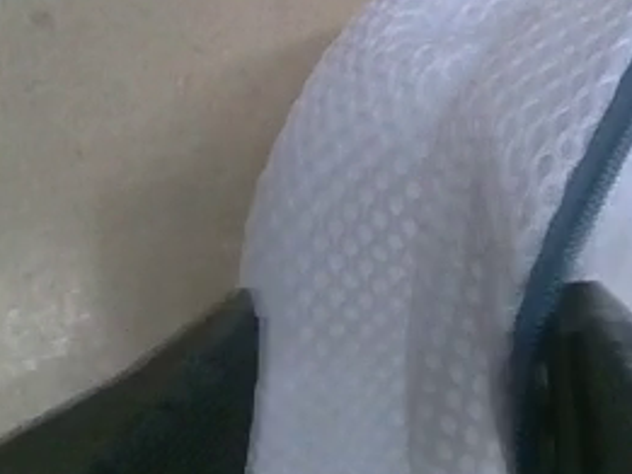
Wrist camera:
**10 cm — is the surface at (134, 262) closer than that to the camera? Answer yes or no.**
no

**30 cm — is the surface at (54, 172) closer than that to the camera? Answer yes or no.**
yes

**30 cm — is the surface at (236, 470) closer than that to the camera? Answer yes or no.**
yes

